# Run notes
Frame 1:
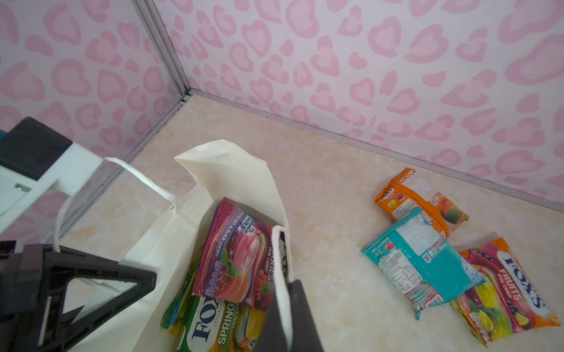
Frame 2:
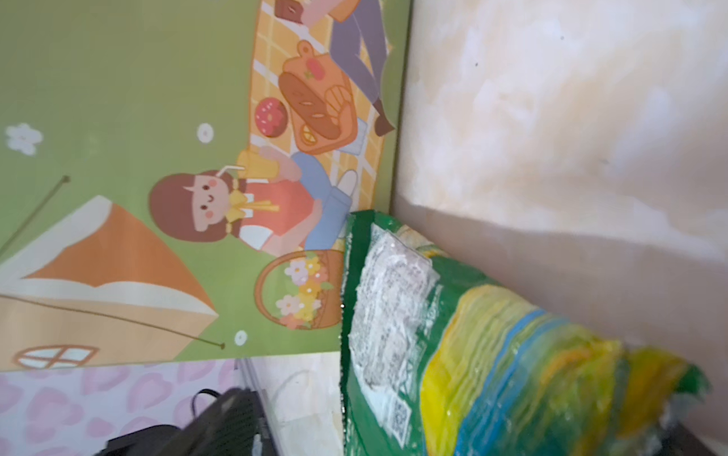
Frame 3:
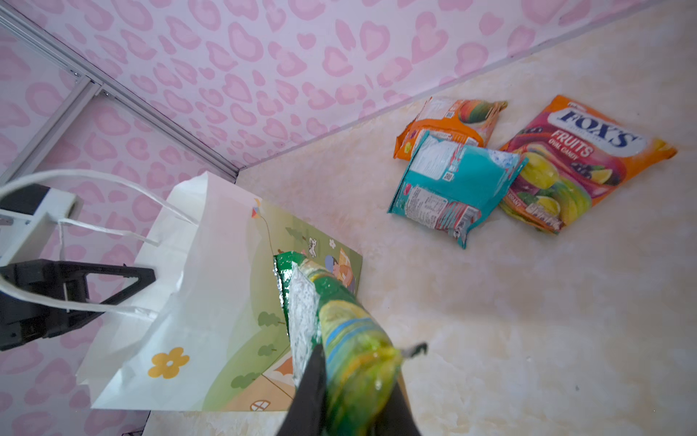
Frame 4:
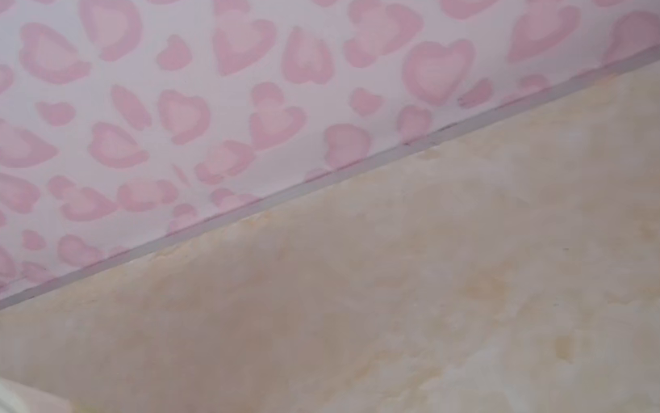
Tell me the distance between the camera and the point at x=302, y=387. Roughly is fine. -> around 0.47 metres
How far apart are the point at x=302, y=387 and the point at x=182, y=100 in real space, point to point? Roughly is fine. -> around 0.30 metres
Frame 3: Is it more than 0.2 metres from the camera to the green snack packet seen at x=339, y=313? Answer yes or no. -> no
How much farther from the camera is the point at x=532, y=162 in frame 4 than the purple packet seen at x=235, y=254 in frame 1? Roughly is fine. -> 0.30 metres
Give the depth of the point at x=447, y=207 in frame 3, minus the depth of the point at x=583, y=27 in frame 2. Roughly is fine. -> 0.24 metres
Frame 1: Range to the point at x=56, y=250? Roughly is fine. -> around 0.17 metres
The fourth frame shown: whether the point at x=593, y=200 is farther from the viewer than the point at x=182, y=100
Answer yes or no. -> no
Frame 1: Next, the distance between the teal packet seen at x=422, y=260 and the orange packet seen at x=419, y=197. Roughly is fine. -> around 0.12 metres
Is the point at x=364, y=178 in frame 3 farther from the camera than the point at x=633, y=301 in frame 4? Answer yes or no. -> yes
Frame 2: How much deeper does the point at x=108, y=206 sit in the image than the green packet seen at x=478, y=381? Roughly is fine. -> around 0.08 metres
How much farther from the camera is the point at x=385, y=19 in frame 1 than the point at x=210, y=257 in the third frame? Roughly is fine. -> 0.16 metres
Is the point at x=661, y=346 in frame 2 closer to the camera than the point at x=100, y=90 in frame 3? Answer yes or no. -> yes
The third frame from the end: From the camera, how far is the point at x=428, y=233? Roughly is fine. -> around 0.17 metres
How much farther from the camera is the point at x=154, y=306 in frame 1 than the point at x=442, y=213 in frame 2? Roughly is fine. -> 0.04 metres
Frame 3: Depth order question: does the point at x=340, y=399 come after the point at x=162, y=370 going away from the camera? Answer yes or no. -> no
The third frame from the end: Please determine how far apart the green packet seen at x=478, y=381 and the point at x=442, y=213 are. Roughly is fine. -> around 0.08 metres
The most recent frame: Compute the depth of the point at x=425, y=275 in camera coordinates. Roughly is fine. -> around 0.50 metres
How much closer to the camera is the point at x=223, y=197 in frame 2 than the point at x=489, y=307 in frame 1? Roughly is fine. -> 0.17 metres
